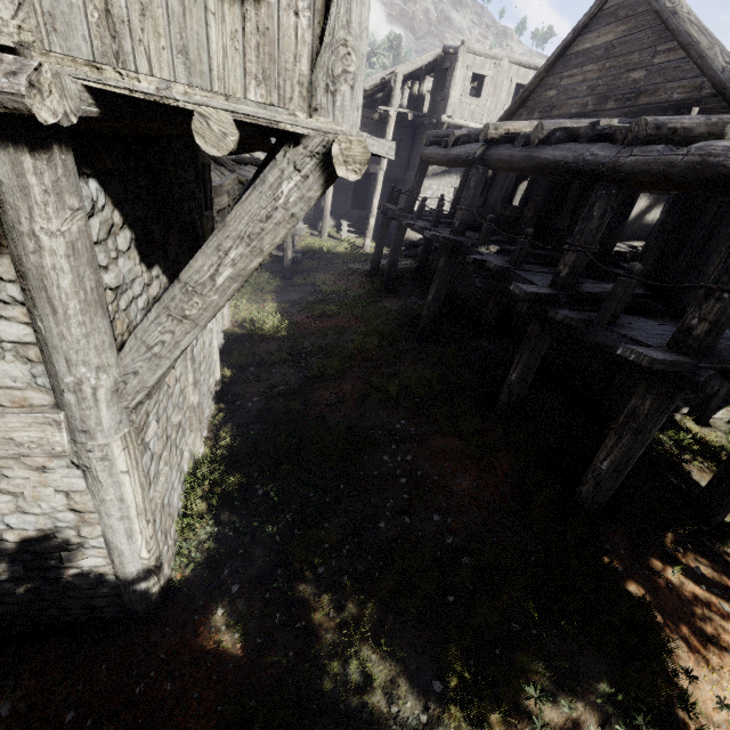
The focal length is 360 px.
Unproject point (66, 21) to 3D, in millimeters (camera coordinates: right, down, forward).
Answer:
(-1882, -2170, 2303)

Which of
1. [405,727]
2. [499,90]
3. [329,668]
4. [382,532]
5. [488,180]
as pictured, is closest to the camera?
[405,727]

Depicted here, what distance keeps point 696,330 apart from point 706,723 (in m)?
4.16

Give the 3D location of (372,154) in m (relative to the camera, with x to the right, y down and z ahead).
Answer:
(0.06, -1.82, 3.16)

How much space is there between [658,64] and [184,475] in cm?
1221

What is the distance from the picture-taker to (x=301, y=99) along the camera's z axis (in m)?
2.74

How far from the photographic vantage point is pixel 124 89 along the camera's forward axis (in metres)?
2.46

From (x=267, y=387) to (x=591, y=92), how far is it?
433 inches

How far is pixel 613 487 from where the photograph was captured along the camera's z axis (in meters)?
5.36

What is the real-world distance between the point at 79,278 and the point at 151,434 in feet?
7.62

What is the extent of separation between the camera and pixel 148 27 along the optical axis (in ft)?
7.87

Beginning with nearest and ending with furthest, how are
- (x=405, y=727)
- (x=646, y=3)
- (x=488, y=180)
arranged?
(x=405, y=727) → (x=646, y=3) → (x=488, y=180)

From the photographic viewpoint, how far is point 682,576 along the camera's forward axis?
5359 mm

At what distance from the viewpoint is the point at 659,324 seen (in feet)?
19.4

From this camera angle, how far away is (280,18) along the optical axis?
8.17ft

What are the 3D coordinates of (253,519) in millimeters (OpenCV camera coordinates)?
(-1871, 2600, 6141)

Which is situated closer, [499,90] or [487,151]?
[487,151]

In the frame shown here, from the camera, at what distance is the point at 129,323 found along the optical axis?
13.2 feet

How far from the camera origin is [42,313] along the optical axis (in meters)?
2.92

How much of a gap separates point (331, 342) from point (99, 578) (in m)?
7.92

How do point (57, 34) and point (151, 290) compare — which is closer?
point (57, 34)

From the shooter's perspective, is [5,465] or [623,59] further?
[623,59]

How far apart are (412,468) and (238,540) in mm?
3102
